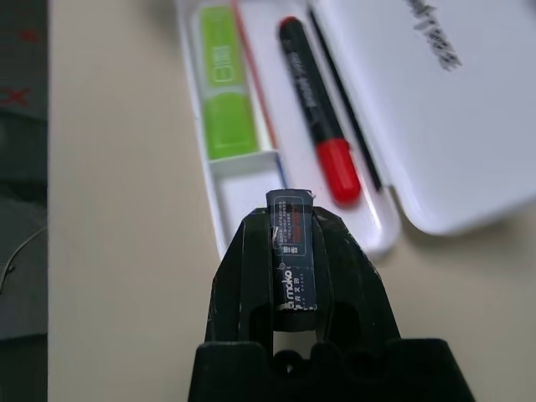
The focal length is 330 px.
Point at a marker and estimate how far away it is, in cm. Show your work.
Position in the image: (332, 146)
Edge pixels: (304, 116), (332, 106)
Size in pixels = √((332 - 304)² + (116 - 106)²) = 30 px
Physical size ≈ 1.6 cm
Depth = focal length × physical size / size in pixels = 330 × 1.6 / 30 = 17.6 cm
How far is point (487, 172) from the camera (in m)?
0.14
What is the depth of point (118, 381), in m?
0.14
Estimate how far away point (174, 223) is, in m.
0.17
